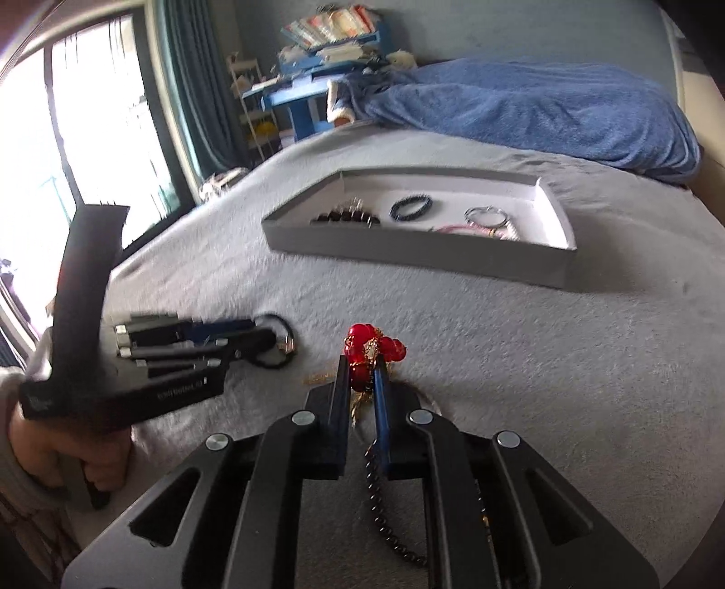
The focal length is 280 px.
the surface at <519, 159> camera range: 18.5 inches
point-to-point distance the surface at <418, 282>–the surface at <290, 98>: 66.1 inches
the surface at <519, 159> / the surface at <385, 63> distance: 51.3 inches
camera range to the surface at <418, 282>: 8.5 inches
range to the surface at <413, 435>: 2.7 inches
